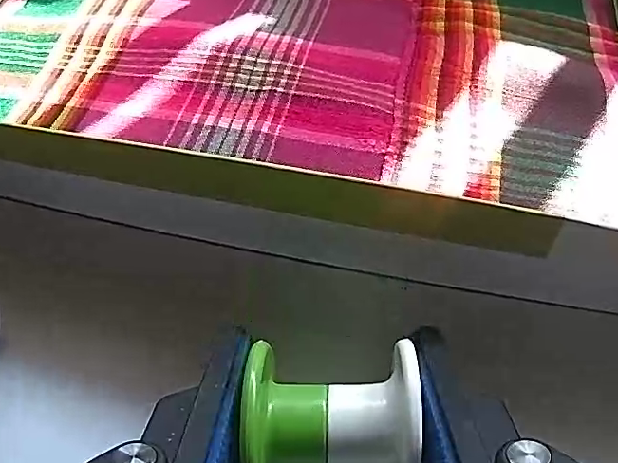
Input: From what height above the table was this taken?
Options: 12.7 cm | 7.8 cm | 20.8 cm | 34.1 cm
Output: 12.7 cm
